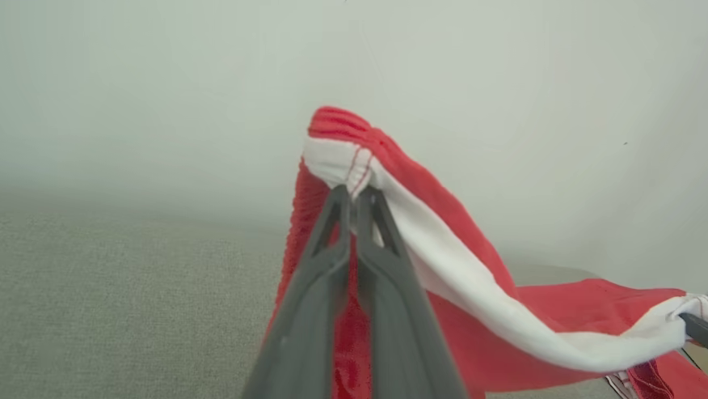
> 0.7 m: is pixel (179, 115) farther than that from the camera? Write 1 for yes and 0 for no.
0
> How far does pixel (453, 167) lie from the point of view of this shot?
0.581 m
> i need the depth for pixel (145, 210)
0.505 m
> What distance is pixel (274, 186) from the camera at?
0.526 m
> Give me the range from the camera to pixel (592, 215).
0.746 m
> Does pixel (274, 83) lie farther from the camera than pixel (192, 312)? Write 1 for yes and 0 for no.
1
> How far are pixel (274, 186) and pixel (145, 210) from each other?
0.168 m
